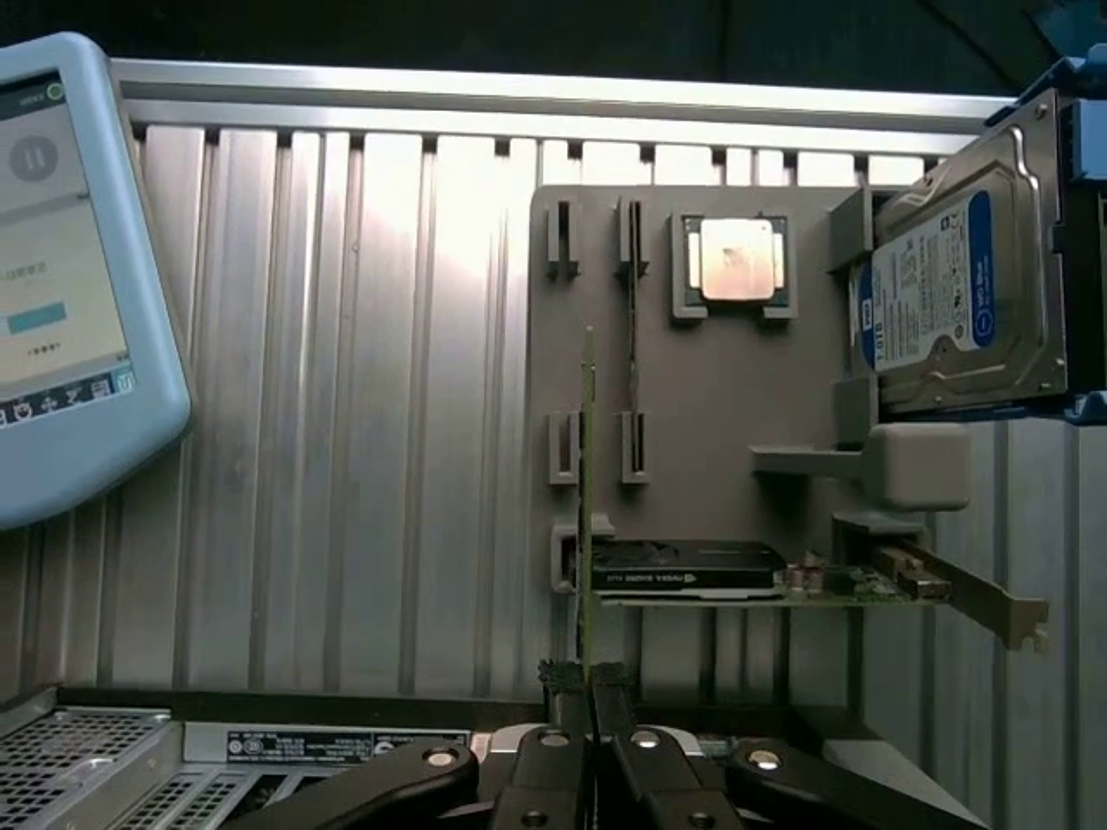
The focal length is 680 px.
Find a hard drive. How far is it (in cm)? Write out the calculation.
Location: (966, 327)
Endpoints: (966, 147), (981, 409)
Apparent span = sqrt((981 - 966)**2 + (409 - 147)**2) = 262 px
True span ~ 10.2 cm
Distance from the camera = focal length * true span / apparent span = 680 * 10.2 / 262 = 26.5 cm
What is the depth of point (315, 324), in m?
0.365
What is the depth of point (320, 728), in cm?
33.7
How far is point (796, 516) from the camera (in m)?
0.356
